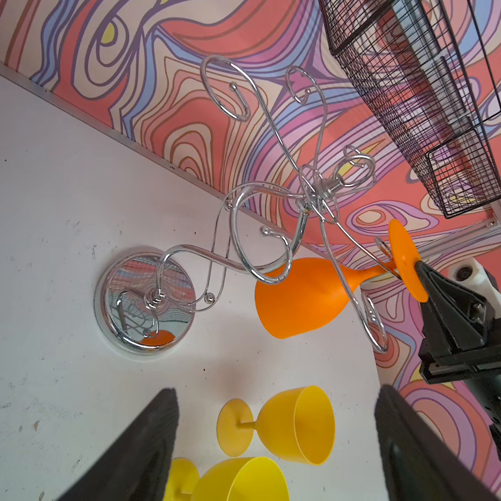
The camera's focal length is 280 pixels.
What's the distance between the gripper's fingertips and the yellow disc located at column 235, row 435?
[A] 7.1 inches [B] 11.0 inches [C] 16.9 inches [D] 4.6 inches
[C] 16.9 inches
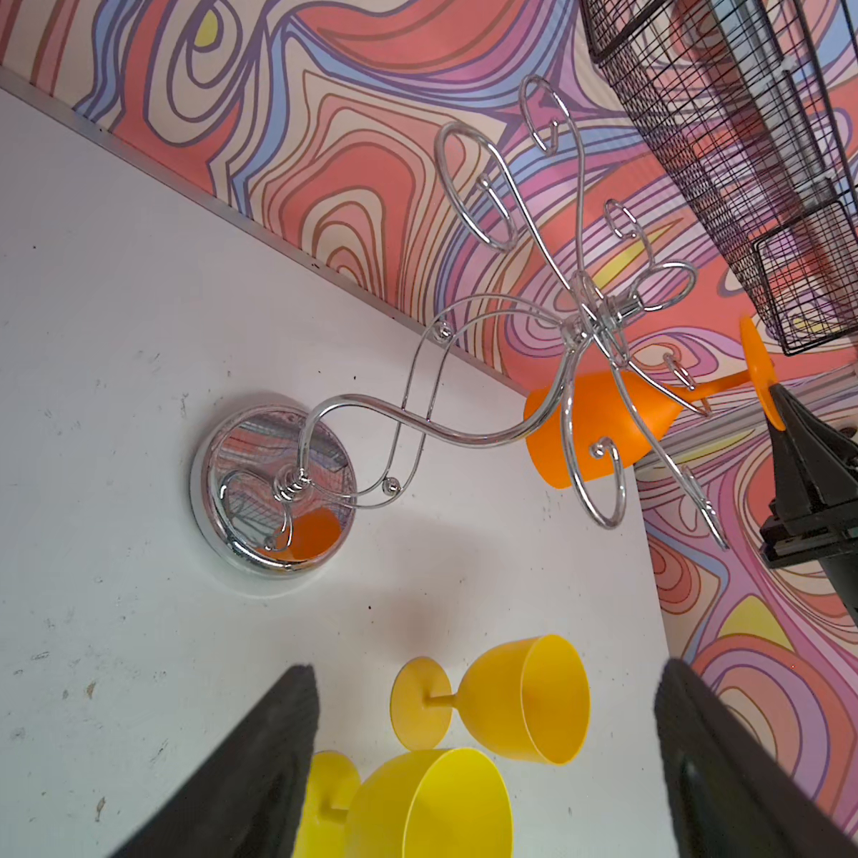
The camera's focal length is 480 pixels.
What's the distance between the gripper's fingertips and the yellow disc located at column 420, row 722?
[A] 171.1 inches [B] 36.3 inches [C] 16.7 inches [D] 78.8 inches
[C] 16.7 inches
